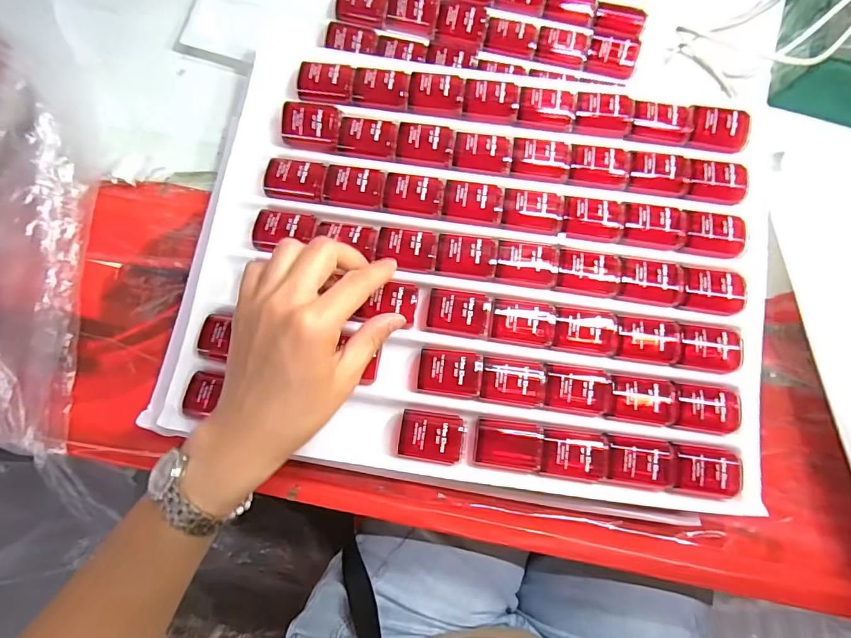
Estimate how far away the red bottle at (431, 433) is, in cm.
28.1
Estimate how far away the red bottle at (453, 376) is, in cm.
28.9
